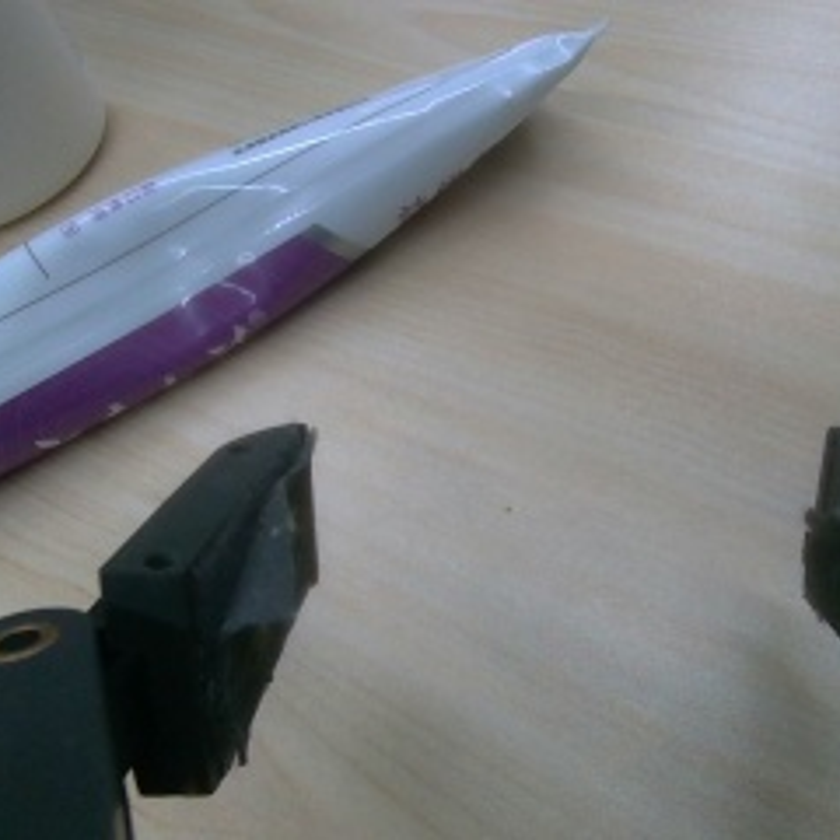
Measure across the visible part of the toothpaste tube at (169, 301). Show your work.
Actual size ≈ 3.5 cm
Endpoints: (113, 199), (202, 362)
Size in the image = √((202 − 113)² + (362 − 199)²) = 186 px
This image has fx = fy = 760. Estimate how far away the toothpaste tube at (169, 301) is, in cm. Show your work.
Distance = focal length × actual size / size in the image = 760 × 3.5 / 186 = 14.3 cm
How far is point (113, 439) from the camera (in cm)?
15.6
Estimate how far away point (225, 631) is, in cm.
6.9
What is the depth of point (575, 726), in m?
0.12
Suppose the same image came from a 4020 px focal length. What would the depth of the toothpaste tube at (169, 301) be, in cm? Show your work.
Distance = focal length × actual size / size in the image = 4020 × 3.5 / 186 = 75.6 cm
